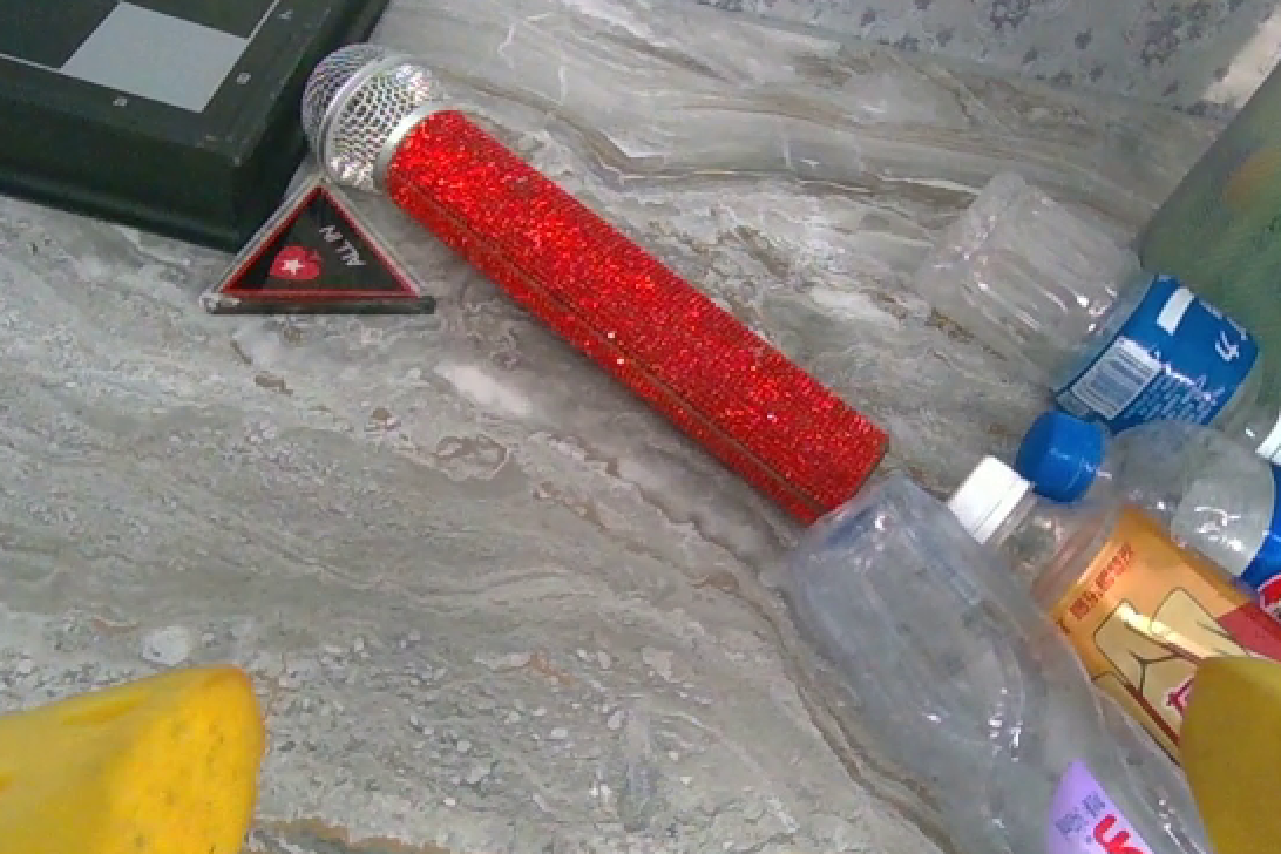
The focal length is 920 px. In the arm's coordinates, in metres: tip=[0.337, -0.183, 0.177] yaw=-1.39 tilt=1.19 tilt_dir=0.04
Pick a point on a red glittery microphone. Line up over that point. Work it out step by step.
Red glittery microphone: at (622, 310)
Spot straight below the gripper: below the image
Offset right in the image ≈ 0.011 m
Offset up in the image ≈ 0.171 m
Image right, in the arm's axes = (cos(yaw), sin(yaw)) = (cos(-1.39), sin(-1.39)) = (0.180, -0.984)
Image up, in the arm's axes = (-sin(yaw), cos(yaw)) = (0.984, 0.180)
Move = offset right × image right + offset up × image up = 0.011 × (0.180, -0.984) + 0.171 × (0.984, 0.180) = (0.170, 0.020) m
Goal = tip + move = (0.337, -0.183) + (0.170, 0.020) = (0.507, -0.163) m
Distance to move = √(0.170² + 0.020²) = 0.171 m
Lined up to begin with (within 0.02 m)? 0.171 ≥ 0.02, so no
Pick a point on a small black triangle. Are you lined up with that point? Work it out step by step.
Small black triangle: at (317, 263)
Spot straight below the gripper: below the image
Offset right in the image ≈ -0.086 m
Offset up in the image ≈ 0.186 m
Image right, in the arm's axes = (cos(yaw), sin(yaw)) = (cos(-1.39), sin(-1.39)) = (0.180, -0.984)
Image up, in the arm's axes = (-sin(yaw), cos(yaw)) = (0.984, 0.180)
Move = offset right × image right + offset up × image up = -0.086 × (0.180, -0.984) + 0.186 × (0.984, 0.180) = (0.168, 0.118) m
Goal = tip + move = (0.337, -0.183) + (0.168, 0.118) = (0.505, -0.065) m
Distance to move = √(0.168² + 0.118²) = 0.205 m
Lined up (within 0.02 m)? 0.205 ≥ 0.02, so no
